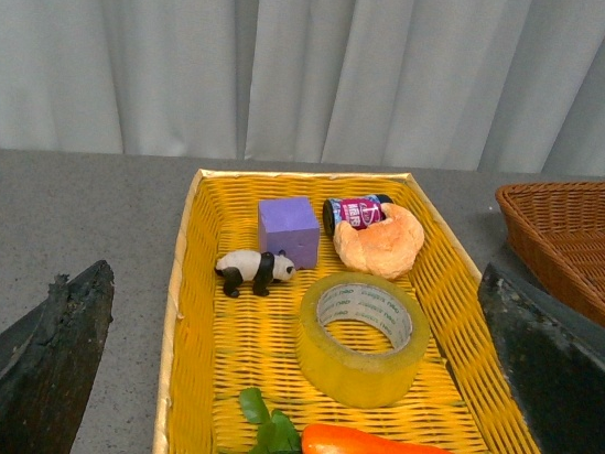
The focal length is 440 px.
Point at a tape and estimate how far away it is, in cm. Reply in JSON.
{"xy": [358, 379], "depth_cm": 34.1}
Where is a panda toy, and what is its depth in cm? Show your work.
Location: (241, 266)
Edges: (255, 251), (255, 293)
Size in pixels = 293 - 251 = 42 px
Actual size ≈ 4.4 cm
Depth = focal length * actual size / size in pixels = 440 * 4.4 / 42 = 46.1 cm
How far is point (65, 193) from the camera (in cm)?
60.9
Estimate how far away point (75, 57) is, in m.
0.616
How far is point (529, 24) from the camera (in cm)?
62.8
